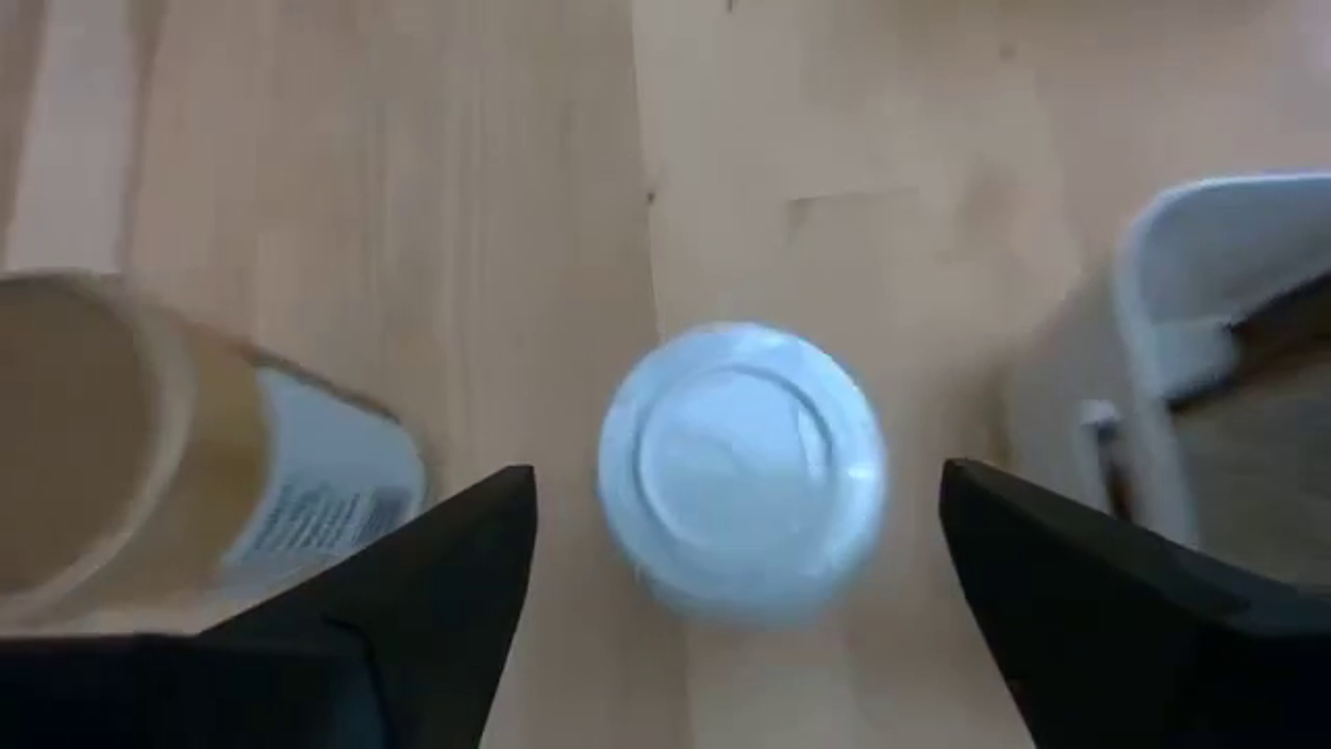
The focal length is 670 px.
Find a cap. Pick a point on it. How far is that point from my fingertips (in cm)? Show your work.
Where the fingertips would meet: at (734, 493), depth ≈ 10.9 cm
Cap: at (743, 467), depth ≈ 10.1 cm
Ahead = object depth - fingertip depth = 10.1 - 10.9 = -0.8 cm
Right of the fingertips ≈ 0.1 cm
Down from the fingertips ≈ -0.5 cm
Straight-line distance = √(ahead² + right² + down²) = √((-0.8)² + 0.1² + (-0.5)²) = 0.9 cm
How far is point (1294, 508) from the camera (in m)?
0.110
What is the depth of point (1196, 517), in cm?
13.0
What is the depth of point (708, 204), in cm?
22.9
